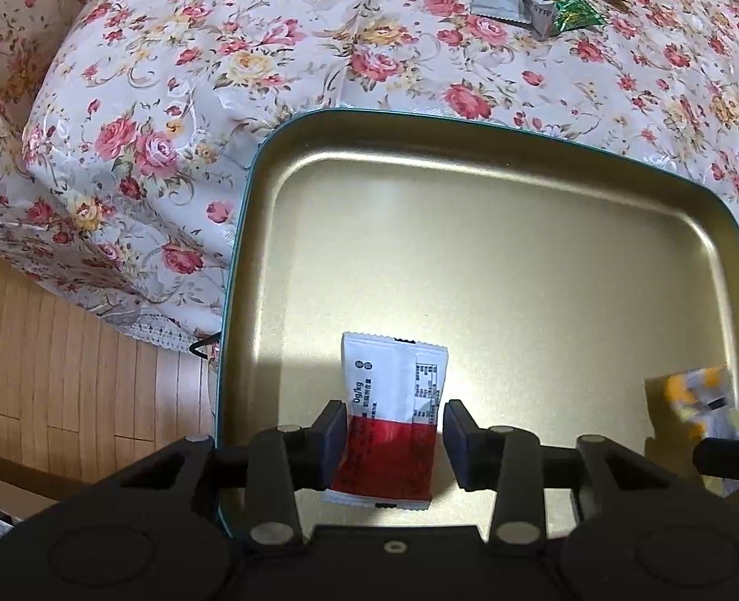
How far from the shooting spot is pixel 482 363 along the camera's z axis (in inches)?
7.79

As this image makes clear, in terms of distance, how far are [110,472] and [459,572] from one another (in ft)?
2.934

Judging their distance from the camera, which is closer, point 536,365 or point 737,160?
point 536,365

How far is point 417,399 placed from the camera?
0.588 feet

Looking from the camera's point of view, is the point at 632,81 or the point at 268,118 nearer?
the point at 268,118

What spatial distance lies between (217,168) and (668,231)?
0.285 m

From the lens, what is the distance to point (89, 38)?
205 mm

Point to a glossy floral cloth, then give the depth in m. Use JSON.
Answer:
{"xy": [180, 133], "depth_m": 0.201}

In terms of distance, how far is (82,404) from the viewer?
2.332ft

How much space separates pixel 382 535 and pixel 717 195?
31.8 centimetres

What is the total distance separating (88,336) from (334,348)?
80.4 centimetres

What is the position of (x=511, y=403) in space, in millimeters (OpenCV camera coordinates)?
(70, 51, 194)

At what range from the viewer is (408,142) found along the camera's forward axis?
21.1 cm

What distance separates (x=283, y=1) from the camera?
221 millimetres

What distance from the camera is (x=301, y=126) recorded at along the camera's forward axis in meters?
0.191

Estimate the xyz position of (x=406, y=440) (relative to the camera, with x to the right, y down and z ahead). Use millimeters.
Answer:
(15, 60, 172)

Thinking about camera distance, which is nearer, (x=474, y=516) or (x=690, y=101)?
(x=474, y=516)

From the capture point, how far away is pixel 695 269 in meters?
0.223
